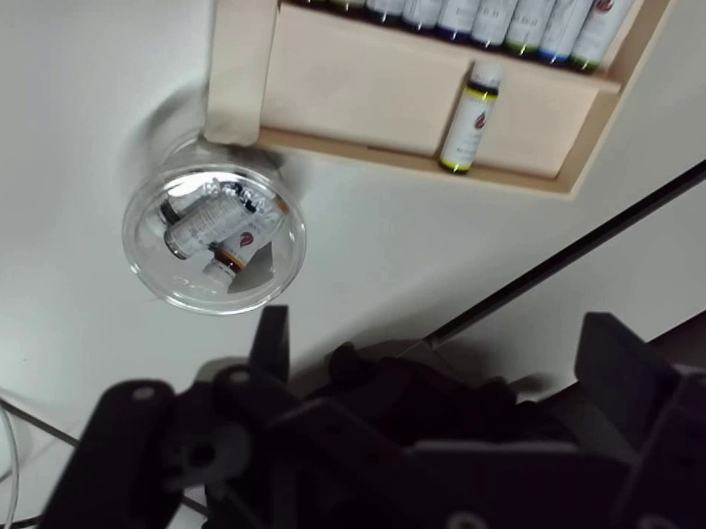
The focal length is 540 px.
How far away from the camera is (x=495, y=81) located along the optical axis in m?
0.37

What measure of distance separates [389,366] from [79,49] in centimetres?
34.9

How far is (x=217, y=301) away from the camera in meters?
0.39

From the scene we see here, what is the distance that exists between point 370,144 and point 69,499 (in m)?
0.35

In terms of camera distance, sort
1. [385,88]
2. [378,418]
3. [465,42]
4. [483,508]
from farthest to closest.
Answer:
[378,418] > [385,88] > [465,42] > [483,508]

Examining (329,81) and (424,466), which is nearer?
(424,466)

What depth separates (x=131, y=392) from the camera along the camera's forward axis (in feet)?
0.34

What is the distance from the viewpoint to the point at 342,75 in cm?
37.3

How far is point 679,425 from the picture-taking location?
96mm

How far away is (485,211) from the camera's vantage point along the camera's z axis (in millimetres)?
458

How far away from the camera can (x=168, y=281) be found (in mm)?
369

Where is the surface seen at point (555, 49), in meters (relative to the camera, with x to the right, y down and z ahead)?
(0.134, -0.143, 0.363)

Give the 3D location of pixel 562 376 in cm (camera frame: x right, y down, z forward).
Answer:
(22.5, 12.1, 58.8)

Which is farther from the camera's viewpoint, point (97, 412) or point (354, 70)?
point (354, 70)

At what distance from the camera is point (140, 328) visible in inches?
18.57

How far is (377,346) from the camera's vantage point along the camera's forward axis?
52.5 centimetres

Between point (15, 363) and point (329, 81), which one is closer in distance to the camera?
point (329, 81)

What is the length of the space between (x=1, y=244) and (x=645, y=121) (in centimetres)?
51.0

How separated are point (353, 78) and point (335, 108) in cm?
2.4

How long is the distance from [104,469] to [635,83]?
445 mm

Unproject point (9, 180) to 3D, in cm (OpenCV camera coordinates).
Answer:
(-24.8, -6.1, 38.2)

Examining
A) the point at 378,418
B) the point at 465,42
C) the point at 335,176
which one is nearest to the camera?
the point at 465,42

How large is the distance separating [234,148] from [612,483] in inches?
13.08
